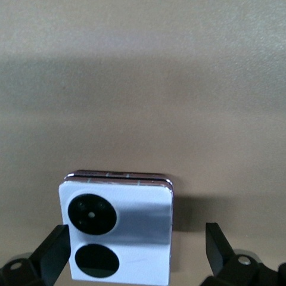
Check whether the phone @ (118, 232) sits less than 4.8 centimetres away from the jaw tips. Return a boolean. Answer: True
